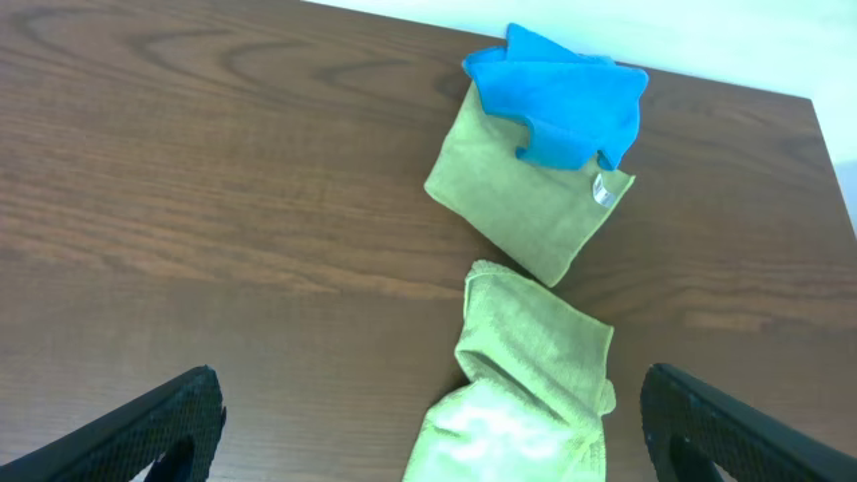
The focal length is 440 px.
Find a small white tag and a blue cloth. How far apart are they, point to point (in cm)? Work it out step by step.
Small white tag: at (605, 198), depth ≈ 48.8 cm
Blue cloth: at (555, 89), depth ≈ 48.8 cm
Gap across the image ≈ 13.6 cm
Depth gap = 48.8 - 48.8 = 0.0 cm
Total distance = √(gap across the image² + depth gap²) = √(13.6² + 0.0²) = 13.6 cm
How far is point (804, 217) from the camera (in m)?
0.545
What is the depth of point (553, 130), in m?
0.448
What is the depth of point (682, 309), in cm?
46.8
